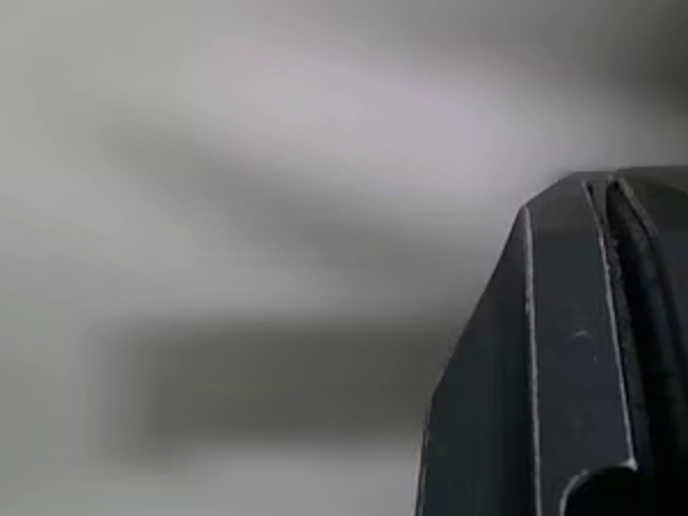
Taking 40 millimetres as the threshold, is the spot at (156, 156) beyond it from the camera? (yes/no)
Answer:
Yes
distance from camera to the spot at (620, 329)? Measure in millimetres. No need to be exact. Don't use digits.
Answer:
Sixty-eight millimetres
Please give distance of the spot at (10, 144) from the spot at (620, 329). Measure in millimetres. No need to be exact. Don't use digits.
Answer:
Seventy millimetres
